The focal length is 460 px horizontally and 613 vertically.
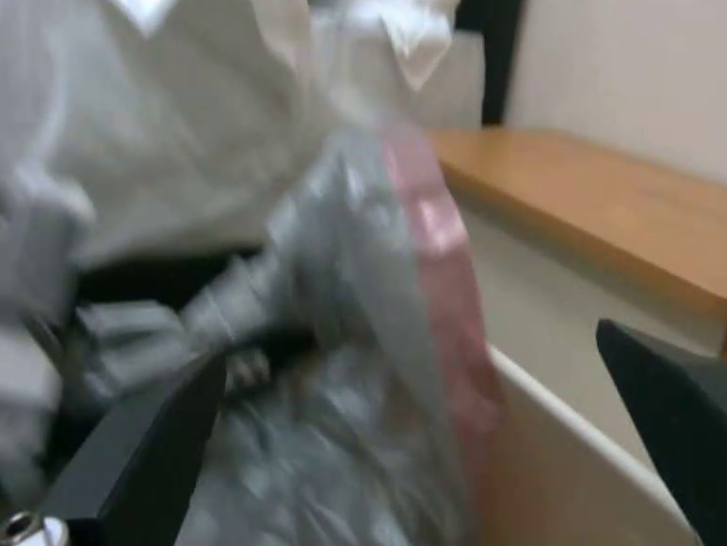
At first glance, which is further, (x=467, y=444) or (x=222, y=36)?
(x=222, y=36)

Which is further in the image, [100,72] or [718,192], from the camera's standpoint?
[718,192]

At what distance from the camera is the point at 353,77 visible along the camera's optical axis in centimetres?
59.3

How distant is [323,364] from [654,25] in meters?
0.607

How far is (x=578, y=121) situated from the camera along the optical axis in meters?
0.697

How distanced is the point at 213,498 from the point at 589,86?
27.05 inches

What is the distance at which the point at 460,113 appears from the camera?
729 millimetres

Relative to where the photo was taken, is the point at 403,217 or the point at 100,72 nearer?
the point at 403,217

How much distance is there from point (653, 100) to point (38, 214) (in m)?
0.690

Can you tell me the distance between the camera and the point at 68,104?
1.265 ft

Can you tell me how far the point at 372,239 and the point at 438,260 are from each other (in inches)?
1.04

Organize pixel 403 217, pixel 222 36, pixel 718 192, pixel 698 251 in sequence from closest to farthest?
pixel 403 217, pixel 698 251, pixel 222 36, pixel 718 192

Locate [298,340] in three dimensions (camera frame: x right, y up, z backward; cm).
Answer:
(-3.5, -2.8, -24.9)

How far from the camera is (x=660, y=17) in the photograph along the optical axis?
59.0 cm

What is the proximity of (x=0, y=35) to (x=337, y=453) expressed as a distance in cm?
36.1

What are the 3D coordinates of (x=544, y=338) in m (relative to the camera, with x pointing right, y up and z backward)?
(0.162, -0.043, -0.401)

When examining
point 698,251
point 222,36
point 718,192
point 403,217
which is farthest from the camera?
point 718,192

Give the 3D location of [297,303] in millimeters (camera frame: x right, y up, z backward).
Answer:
(-34, -12, -239)

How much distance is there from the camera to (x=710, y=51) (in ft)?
1.801

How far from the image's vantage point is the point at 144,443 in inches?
3.51

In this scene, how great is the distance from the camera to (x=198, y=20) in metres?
0.401

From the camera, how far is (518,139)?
0.615 metres

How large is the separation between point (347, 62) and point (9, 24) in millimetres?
339
